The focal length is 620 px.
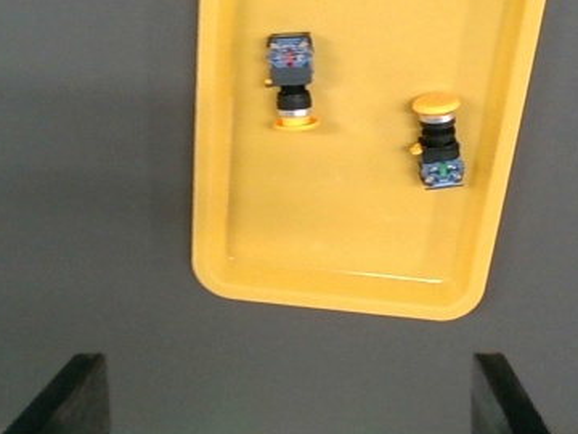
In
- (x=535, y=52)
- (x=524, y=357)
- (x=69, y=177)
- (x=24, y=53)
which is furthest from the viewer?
(x=524, y=357)

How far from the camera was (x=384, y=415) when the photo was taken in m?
0.662

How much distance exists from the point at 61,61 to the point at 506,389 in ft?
1.645

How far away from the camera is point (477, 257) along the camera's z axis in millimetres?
554

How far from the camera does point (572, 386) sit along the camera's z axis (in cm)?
62.7

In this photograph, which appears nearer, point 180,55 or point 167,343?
point 180,55

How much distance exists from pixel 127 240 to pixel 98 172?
71 mm

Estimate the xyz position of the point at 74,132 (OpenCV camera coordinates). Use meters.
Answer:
(-0.192, -0.076, 0.562)

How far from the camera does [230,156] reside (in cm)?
55.5

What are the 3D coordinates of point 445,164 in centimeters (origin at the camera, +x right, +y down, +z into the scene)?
(13.0, -4.4, 51.0)

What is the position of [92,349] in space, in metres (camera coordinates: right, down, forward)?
(-0.200, 0.134, 0.658)

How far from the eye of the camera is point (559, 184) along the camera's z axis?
0.539m

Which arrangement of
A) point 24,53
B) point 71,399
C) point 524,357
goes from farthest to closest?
point 524,357
point 24,53
point 71,399

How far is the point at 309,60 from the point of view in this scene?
48.6 cm

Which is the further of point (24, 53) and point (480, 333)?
point (480, 333)

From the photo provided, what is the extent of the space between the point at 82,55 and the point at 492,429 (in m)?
0.491

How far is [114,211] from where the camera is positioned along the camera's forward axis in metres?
0.591

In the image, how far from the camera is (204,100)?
1.673 ft

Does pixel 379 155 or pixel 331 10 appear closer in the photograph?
pixel 331 10

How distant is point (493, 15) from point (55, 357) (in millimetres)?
541

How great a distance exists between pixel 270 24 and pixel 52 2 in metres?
0.185

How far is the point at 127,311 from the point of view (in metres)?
0.635

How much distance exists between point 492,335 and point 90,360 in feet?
1.729
